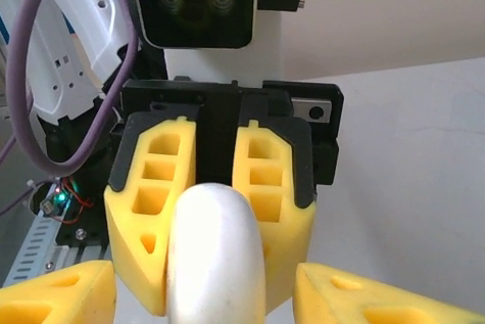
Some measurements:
The smooth white round disc seen at [216, 279] is at a depth of 8.3 centimetres.
For a straight-on approach to the smooth white round disc seen at [216, 279], shift the end effector 0.2 centimetres to the right and 0.9 centimetres up.
